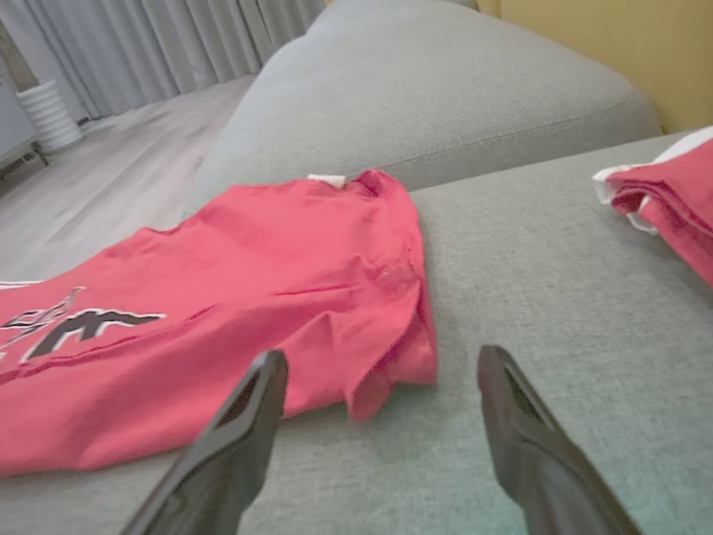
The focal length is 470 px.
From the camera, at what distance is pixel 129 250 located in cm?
34.1

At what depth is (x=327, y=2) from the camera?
101.24 inches

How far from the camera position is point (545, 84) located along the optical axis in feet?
1.734

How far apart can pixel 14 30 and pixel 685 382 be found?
3.971 metres

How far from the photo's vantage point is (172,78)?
353.8cm

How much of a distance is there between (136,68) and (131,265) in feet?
12.249

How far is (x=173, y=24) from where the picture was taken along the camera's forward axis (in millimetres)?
3363

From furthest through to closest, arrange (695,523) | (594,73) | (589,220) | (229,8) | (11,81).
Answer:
1. (229,8)
2. (11,81)
3. (594,73)
4. (589,220)
5. (695,523)

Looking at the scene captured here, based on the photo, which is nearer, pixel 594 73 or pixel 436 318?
pixel 436 318

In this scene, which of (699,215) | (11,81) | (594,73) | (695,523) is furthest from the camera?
(11,81)

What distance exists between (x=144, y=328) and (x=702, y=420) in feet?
0.758

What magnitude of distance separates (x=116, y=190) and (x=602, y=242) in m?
2.069

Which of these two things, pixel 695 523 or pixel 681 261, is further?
pixel 681 261

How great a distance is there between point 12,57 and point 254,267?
3423 mm

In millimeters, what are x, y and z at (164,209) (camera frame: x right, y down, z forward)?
(-633, -187, 1615)

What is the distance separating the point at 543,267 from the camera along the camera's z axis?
0.209 meters

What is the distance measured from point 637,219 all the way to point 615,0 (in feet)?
1.836

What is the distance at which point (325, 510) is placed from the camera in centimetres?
13.6

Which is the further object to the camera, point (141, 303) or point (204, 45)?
point (204, 45)

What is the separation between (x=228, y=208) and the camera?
1.102 feet

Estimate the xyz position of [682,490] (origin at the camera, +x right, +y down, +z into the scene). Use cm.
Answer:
(8.7, 5.9, 11.5)

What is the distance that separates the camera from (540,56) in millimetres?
603

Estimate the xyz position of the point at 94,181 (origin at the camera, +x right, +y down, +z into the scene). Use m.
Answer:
(-1.145, -0.370, 2.155)
